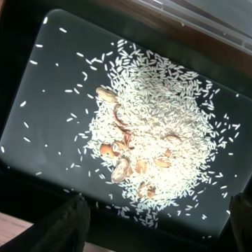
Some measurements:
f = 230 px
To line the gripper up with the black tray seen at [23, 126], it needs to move 5.0 inches to the left.
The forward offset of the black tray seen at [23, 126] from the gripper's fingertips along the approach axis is 4.8 inches.
